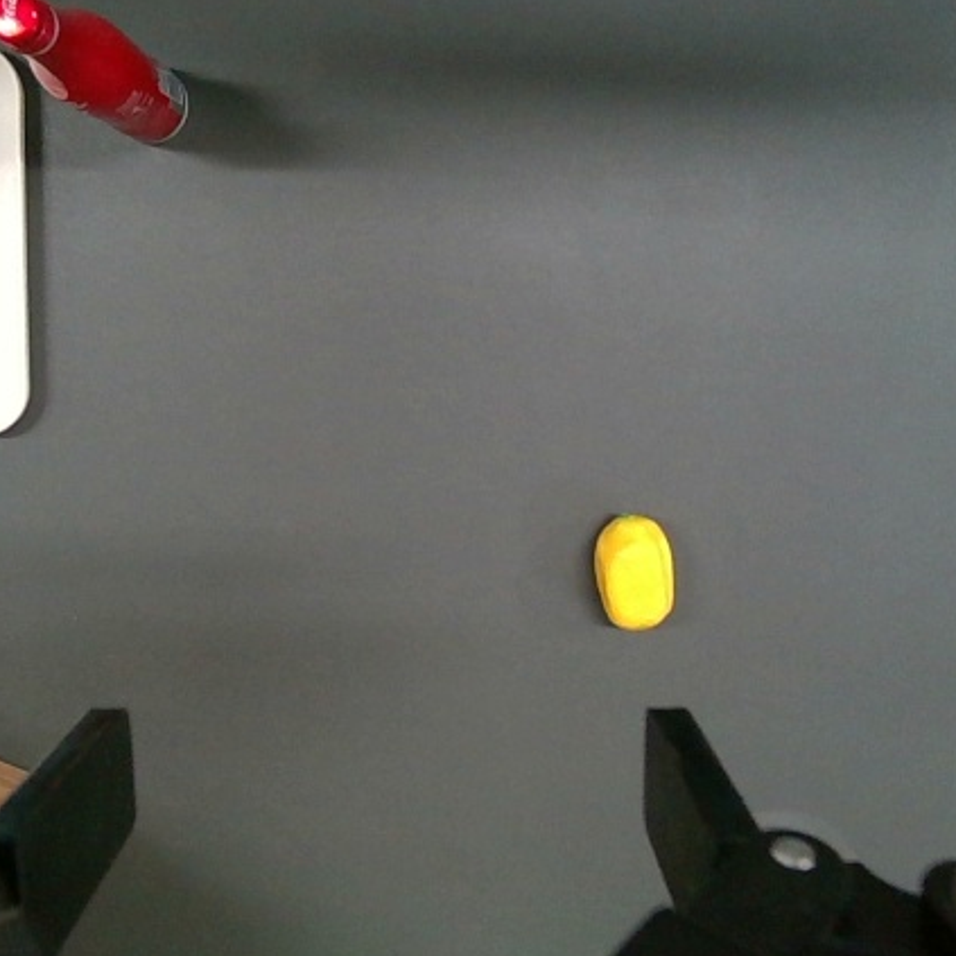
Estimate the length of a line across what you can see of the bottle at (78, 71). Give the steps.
Real span ≈ 4.7 cm
Edges: (64, 100), (105, 22)
Apparent span = √((105 - 64)² + (100 - 22)²) = 88 px
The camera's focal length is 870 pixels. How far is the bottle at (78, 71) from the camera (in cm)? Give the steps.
Depth = focal length × real span / apparent span = 870 × 4.7 / 88 = 46.5 cm
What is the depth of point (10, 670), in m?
0.638
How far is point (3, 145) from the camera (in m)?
0.590
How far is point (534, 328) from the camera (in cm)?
60.1
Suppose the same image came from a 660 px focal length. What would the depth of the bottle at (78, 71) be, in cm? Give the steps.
Depth = focal length × real span / apparent span = 660 × 4.7 / 88 = 35.2 cm
